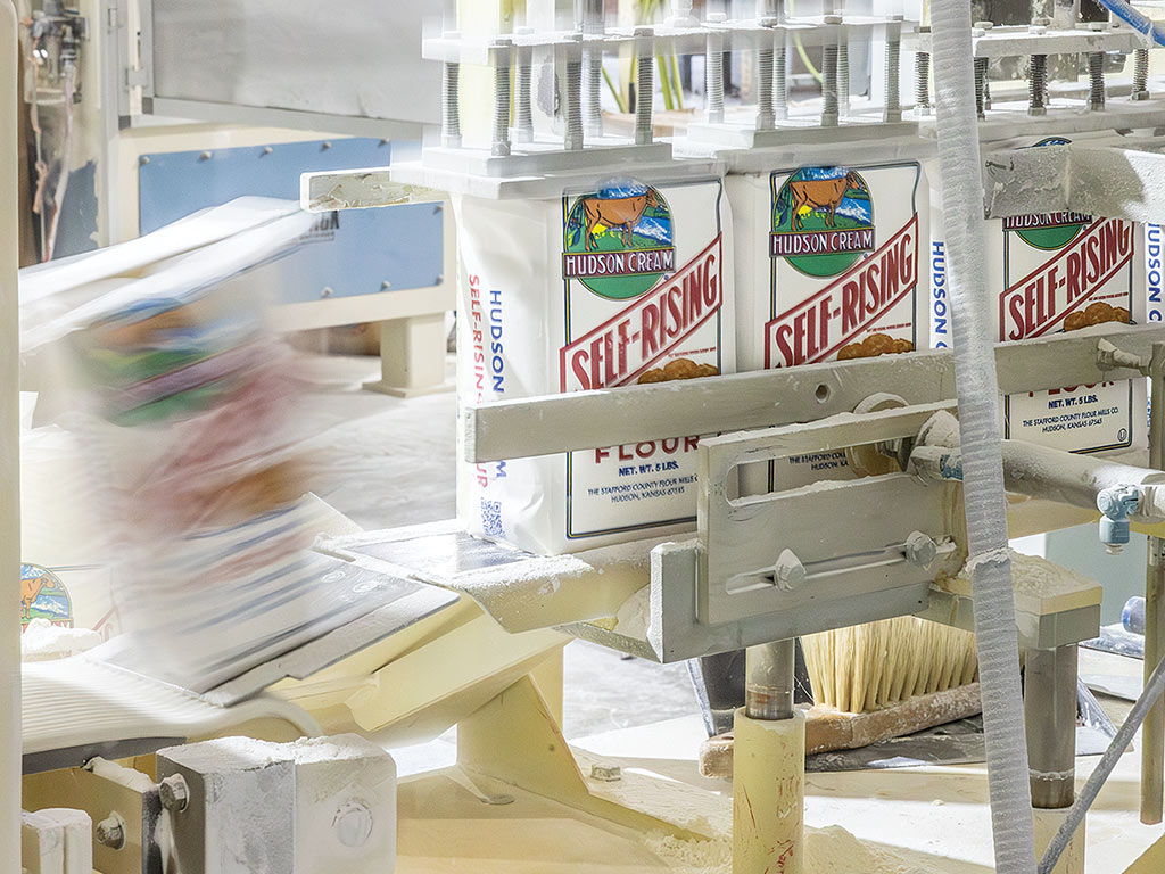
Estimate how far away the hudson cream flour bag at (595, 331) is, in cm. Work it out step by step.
Opposite edges: (591, 191), (591, 546)
Actual size: about 23.2 cm
Size in the image = 546 - 191 = 355 px
Focal length: about 3940 px
Distance from the camera = focal length * actual size / size in the image = 3940 * 23.2 / 355 = 257.5 cm
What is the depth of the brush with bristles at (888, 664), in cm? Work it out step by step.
Opposite edges: (808, 678), (976, 646)
Actual size: about 16.2 cm
Size in the image = sqrt((976 - 808)^2 + (678 - 646)^2) = 171 px
Distance from the camera = focal length * actual size / size in the image = 3940 * 16.2 / 171 = 373.3 cm
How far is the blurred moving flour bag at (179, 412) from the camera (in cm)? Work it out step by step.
Opposite edges: (203, 208), (203, 690)
Actual size: about 31.9 cm
Size in the image = 690 - 208 = 482 px
Distance from the camera = focal length * actual size / size in the image = 3940 * 31.9 / 482 = 260.8 cm
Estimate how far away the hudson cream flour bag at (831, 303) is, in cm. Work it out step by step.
Opposite edges: (826, 166), (845, 478)
Actual size: about 21.0 cm
Size in the image = sqrt((845 - 826)^2 + (478 - 166)^2) = 313 px
Distance from the camera = focal length * actual size / size in the image = 3940 * 21.0 / 313 = 264.3 cm
